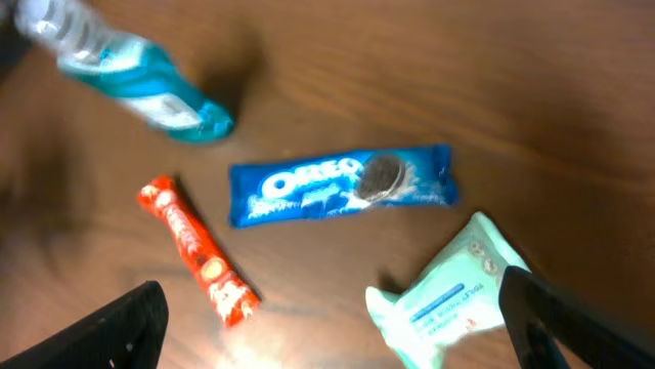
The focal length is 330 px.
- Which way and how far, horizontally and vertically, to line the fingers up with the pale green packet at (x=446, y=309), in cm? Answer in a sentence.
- Lining up the fingers on the pale green packet at (x=446, y=309) means moving them 9.3 centimetres right and 12.3 centimetres down.
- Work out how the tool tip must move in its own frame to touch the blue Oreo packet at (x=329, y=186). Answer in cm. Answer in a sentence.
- The hand-frame displacement from the fingertips to the blue Oreo packet at (x=329, y=186) is 0.3 centimetres right, 5.2 centimetres down and 19.1 centimetres forward.
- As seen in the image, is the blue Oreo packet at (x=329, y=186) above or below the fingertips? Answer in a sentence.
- In the image, the blue Oreo packet at (x=329, y=186) is above the fingertips.
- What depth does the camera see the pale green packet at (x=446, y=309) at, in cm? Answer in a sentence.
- The camera is separated from the pale green packet at (x=446, y=309) by 25.5 centimetres.
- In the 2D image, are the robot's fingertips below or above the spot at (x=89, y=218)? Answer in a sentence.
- In the 2D image, the robot's fingertips are below the spot at (x=89, y=218).
